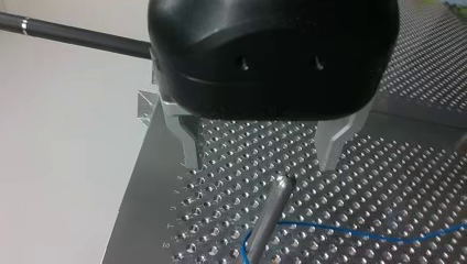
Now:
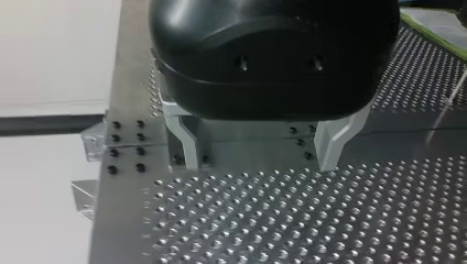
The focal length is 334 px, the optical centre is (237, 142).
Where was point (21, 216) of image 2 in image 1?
[98, 103]
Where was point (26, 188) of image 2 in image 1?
[104, 87]
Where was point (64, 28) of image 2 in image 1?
out of view
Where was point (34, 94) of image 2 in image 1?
[120, 20]
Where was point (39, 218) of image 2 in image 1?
[110, 108]
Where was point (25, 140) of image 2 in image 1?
[108, 53]
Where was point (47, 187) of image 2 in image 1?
[120, 90]
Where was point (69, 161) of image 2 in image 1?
[139, 76]
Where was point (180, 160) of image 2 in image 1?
hidden
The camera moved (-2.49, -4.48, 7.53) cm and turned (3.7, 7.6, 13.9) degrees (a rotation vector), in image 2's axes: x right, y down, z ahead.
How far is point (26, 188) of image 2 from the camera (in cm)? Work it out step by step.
Same point in image 1: (104, 87)
Lens distortion: small
Without the rotation = (104, 87) rotated by (-3.7, -7.6, -13.9) degrees = (43, 147)
Disparity in y = 147 - 188 = -41 px
Pixels from centre = 147 - 142 = 5 px
Depth = (focal length · move down - pixels from centre · move ahead) / disparity = (334 · (-4.48) - 5 · 7.53) / (-41) = (-1496.32 - 37.65) / (-41) = -1533.97 / (-41) = 37.4 cm
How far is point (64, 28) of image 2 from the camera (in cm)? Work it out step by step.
Same point in image 1: out of view, so can't triangulate
Depth by eye ≈ 69.9 cm
